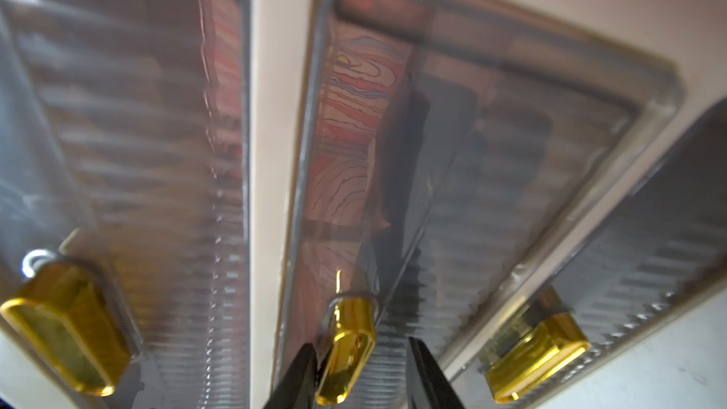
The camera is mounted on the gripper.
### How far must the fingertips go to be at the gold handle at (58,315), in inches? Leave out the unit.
3.2

